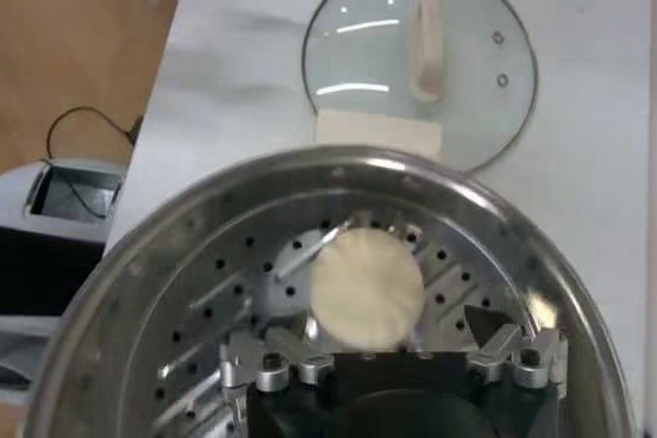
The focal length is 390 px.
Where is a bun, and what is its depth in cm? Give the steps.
Pixel: (364, 298)
Edges: (311, 289), (424, 289)
Apparent size = 424 - 311 = 113 px
True size ≈ 6.9 cm
Depth = focal length · true size / apparent size = 390 · 6.9 / 113 = 23.8 cm
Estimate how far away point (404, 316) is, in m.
0.23
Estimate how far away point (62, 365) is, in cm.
19.2
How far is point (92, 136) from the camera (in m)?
1.18
